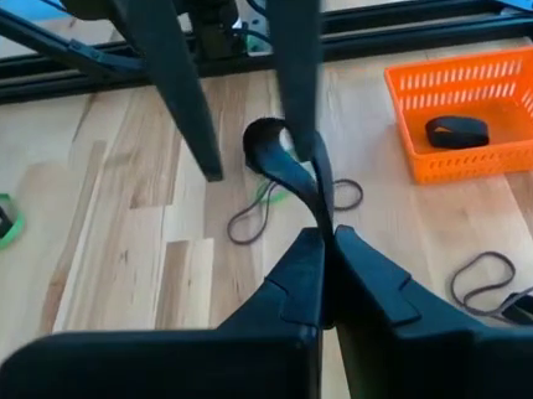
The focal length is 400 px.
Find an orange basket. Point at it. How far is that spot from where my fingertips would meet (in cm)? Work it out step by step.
Where the fingertips would meet: pixel (332, 244), depth ≈ 10.9 cm
Orange basket: pixel (490, 108), depth ≈ 40.4 cm
Ahead = object depth − fingertip depth = 40.4 − 10.9 = 29.5 cm
Right of the fingertips ≈ 18.7 cm
Down from the fingertips ≈ -8.7 cm
Straight-line distance = √(ahead² + right² + down²) = √(29.5² + 18.7² + (-8.7)²) = 36.0 cm
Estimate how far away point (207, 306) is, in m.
0.32
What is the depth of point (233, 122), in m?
0.44
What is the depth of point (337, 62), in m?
0.48
